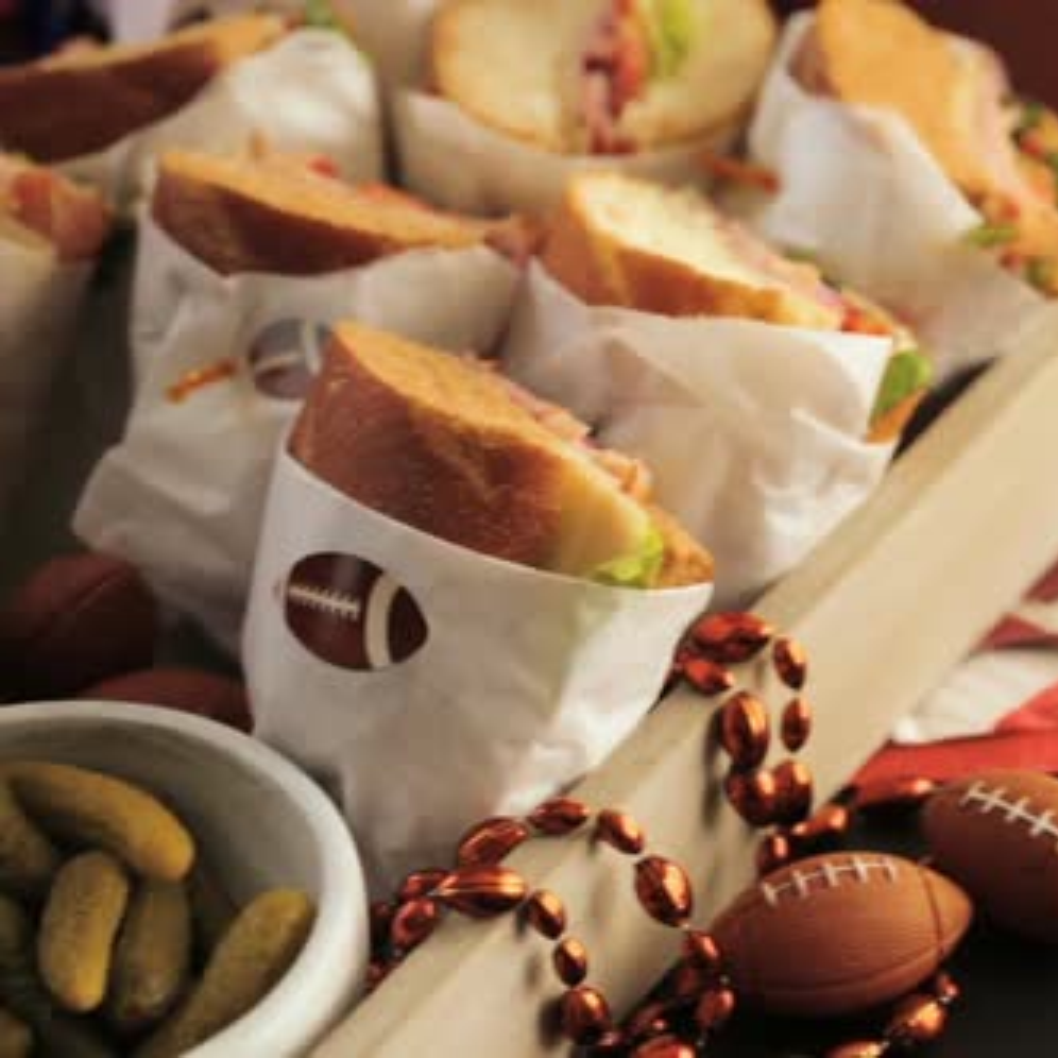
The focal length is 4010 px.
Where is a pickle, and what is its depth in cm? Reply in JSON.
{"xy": [81, 928], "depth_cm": 80.9}
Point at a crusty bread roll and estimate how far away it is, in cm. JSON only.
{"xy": [479, 463], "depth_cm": 84.8}
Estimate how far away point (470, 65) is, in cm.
101.2
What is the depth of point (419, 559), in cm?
84.5
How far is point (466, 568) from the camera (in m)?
0.844
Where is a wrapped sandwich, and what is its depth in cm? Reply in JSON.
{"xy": [454, 597], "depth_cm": 84.7}
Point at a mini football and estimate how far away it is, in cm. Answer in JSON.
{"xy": [839, 932], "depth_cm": 86.4}
